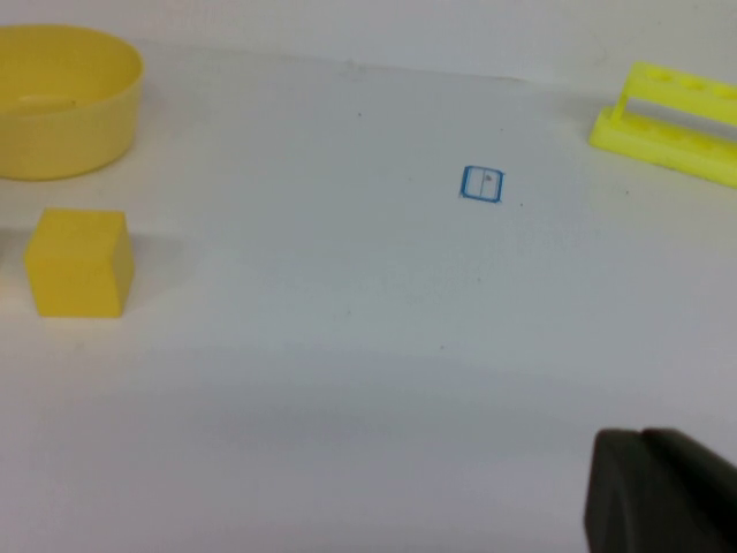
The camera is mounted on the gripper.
does the camera sit more than 40 inches from pixel column 437, row 174
nope
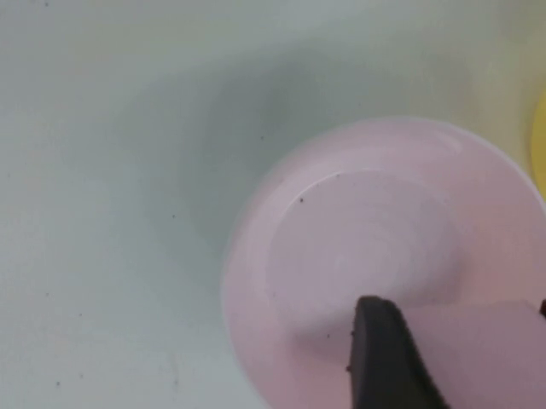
does the camera sit more than 6 inches from the pink bowl @ column 257, row 281
yep
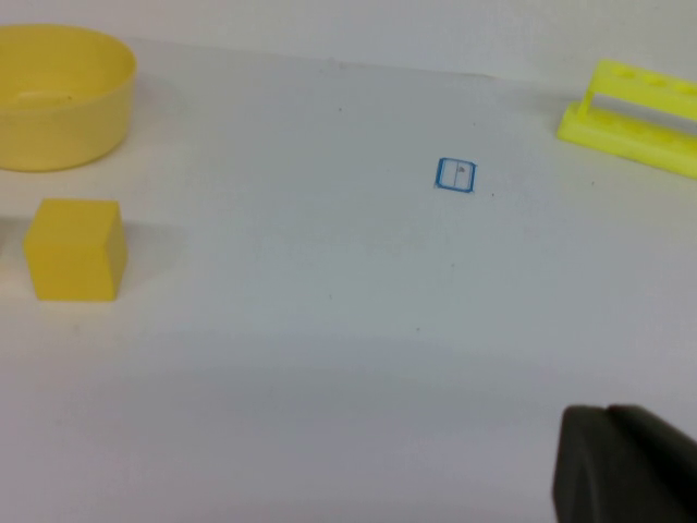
does the camera sit more than 40 inches from the small blue label @ column 456, row 175
nope
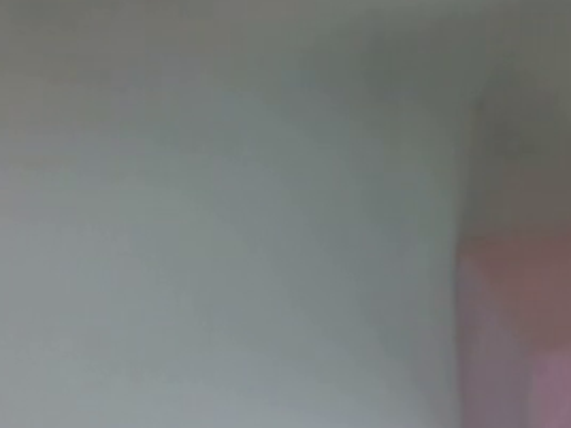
does the camera sit more than 10 inches from pixel column 109, row 231
nope
